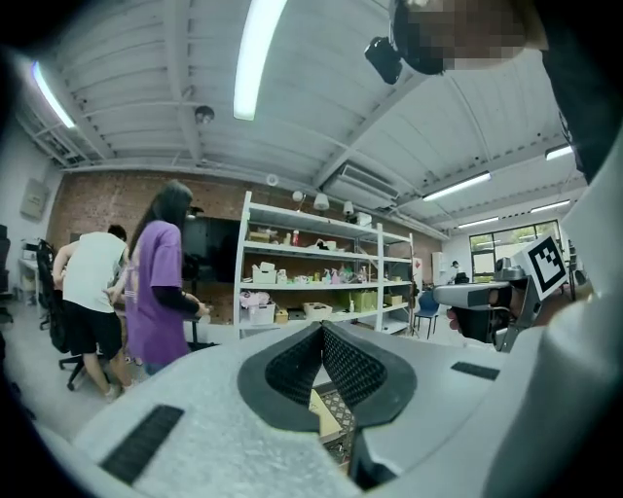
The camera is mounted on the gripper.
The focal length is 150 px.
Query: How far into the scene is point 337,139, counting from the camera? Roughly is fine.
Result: Depth: 1.6m.
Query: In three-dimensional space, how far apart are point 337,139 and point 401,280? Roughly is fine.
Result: About 2.6m.
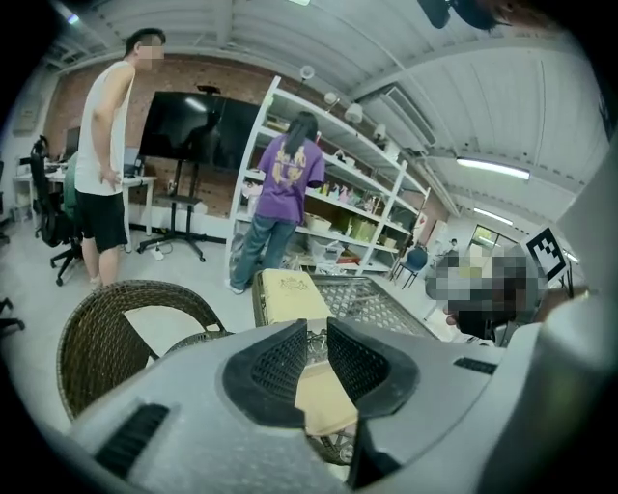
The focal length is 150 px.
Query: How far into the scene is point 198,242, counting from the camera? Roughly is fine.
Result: Depth: 1.6m.
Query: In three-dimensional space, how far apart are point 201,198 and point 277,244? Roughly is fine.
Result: About 1.4m.
